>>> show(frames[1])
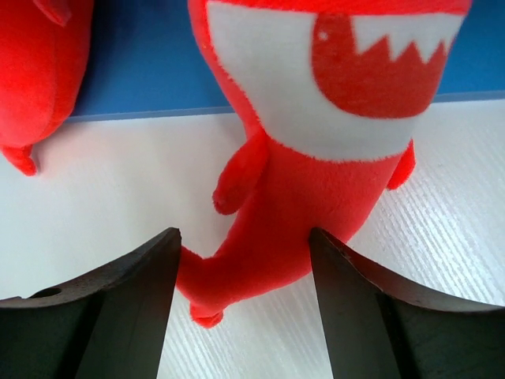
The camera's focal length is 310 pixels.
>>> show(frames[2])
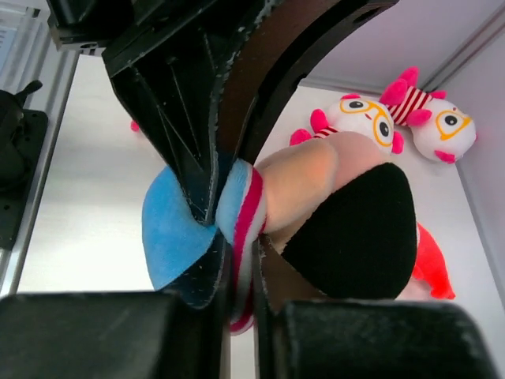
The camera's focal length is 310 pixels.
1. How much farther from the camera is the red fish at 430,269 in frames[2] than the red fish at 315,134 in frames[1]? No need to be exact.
32 cm
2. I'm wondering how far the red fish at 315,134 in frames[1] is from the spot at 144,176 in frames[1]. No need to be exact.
15 cm
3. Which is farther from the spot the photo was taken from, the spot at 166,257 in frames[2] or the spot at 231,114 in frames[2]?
The spot at 166,257 in frames[2]
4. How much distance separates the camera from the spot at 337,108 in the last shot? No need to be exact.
50 cm
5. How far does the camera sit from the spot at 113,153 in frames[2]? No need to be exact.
45 cm
